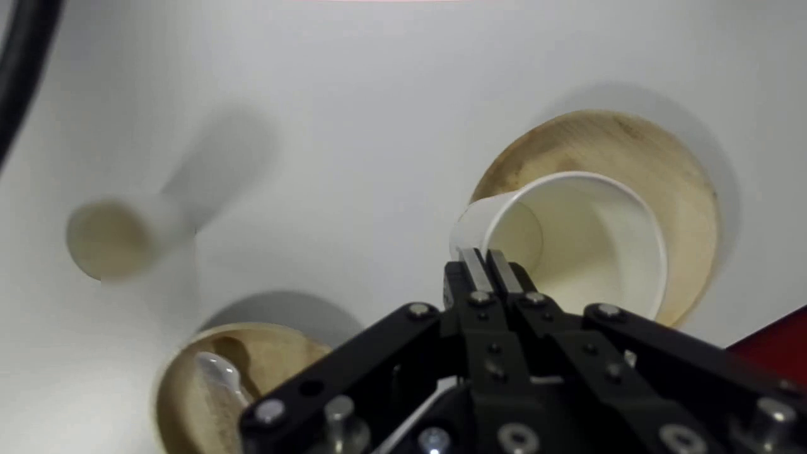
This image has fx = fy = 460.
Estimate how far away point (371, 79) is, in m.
0.447
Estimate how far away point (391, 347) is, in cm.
10.4
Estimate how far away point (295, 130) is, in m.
0.460
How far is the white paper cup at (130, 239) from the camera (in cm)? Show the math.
Physical span ≈ 6.7 cm
Endpoints: (120, 197), (139, 272)
Span in pixels = √((139 - 120)² + (272 - 197)²) = 77 px
Distance = focal length × physical span / span in pixels = 460 × 6.7 / 77 = 40.0 cm
